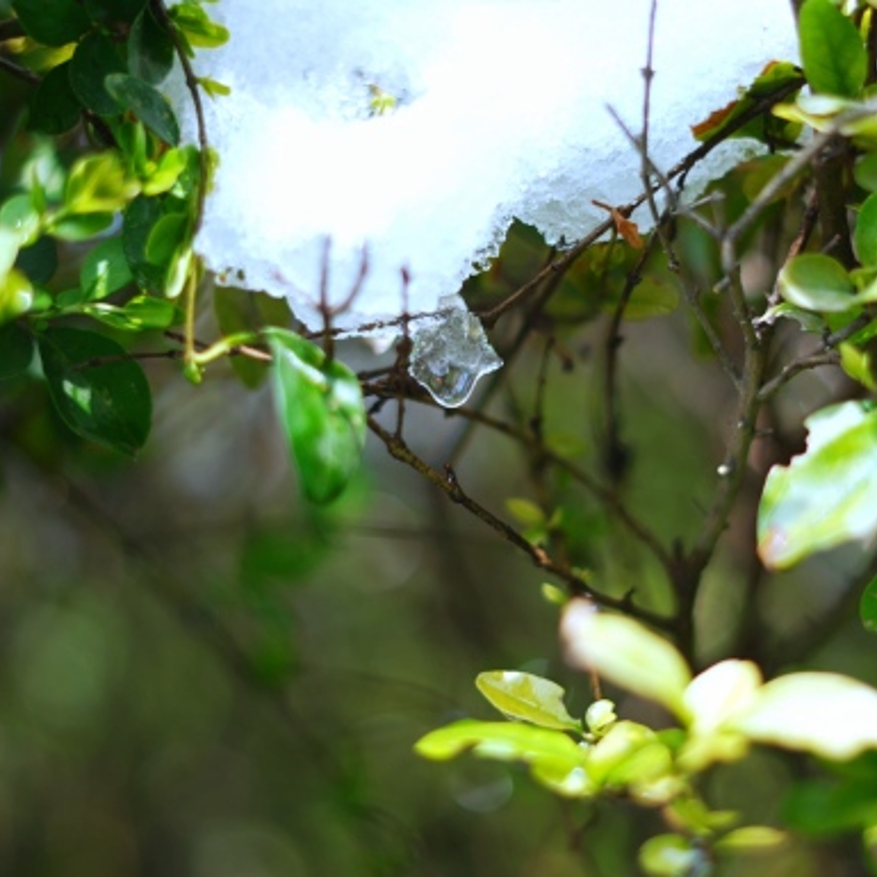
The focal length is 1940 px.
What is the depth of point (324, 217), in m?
0.26
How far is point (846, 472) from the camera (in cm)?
19.8
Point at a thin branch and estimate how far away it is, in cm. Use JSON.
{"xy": [506, 529], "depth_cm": 27.0}
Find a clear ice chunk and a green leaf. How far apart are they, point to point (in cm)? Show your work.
Clear ice chunk: at (452, 354), depth ≈ 26.5 cm
Green leaf: at (832, 718), depth ≈ 19.5 cm
Offset in the image plane ≈ 5.7 cm
Depth offset = 26.5 - 19.5 = 7.0 cm
Distance = sqrt(offset in the image plane^2 + depth offset^2) = sqrt(5.7^2 + 7.0^2) = 9.0 cm
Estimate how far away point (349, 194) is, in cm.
25.9
